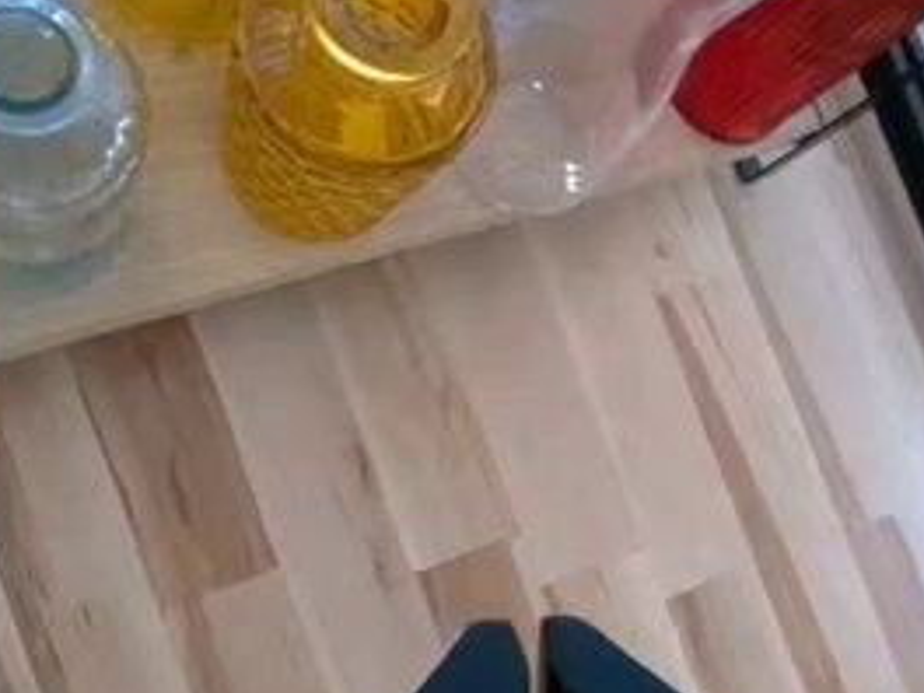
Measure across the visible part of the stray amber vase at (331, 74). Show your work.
True span ≈ 6.8 cm
Endpoints: (233, 66), (491, 89)
Span in the image = √((491 - 233)² + (89 - 66)²) = 259 px
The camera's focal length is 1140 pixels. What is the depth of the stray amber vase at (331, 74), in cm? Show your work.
Distance = focal length × true span / span in the image = 1140 × 6.8 / 259 = 29.9 cm
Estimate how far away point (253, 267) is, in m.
0.364
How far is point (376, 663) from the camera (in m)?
0.402
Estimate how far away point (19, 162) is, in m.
0.261
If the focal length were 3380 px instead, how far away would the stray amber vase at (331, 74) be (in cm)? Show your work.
Distance = focal length × true span / span in the image = 3380 × 6.8 / 259 = 88.7 cm
